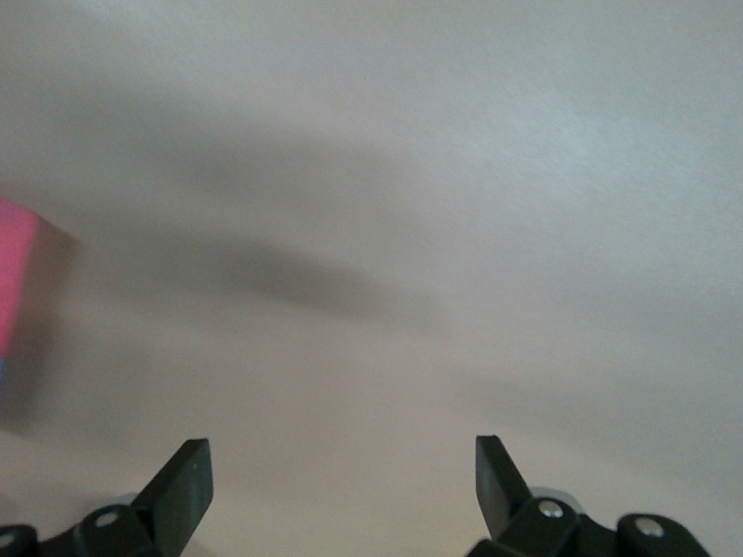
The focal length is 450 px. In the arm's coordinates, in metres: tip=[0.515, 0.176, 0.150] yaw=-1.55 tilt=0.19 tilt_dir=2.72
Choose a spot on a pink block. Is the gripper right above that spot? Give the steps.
Pink block: pixel (16, 219)
Spot straight below the gripper: (373, 304)
Error right in the picture ≈ -0.243 m
Error up in the picture ≈ 0.061 m
Picture right, in the arm's axes = (cos(yaw), sin(yaw)) = (cos(-1.55), sin(-1.55)) = (0.021, -1.000)
Picture up, in the arm's axes = (-sin(yaw), cos(yaw)) = (1.000, 0.021)
Move = error right × picture right + error up × picture up = -0.243 × (0.021, -1.000) + 0.061 × (1.000, 0.021) = (0.056, 0.244) m
Target = tip + move = (0.515, 0.176) + (0.056, 0.244) = (0.571, 0.420) m
Length of the move = √(0.056² + 0.244²) = 0.250 m
Lined up (within 0.02 m)? 0.250 ≥ 0.02, so no
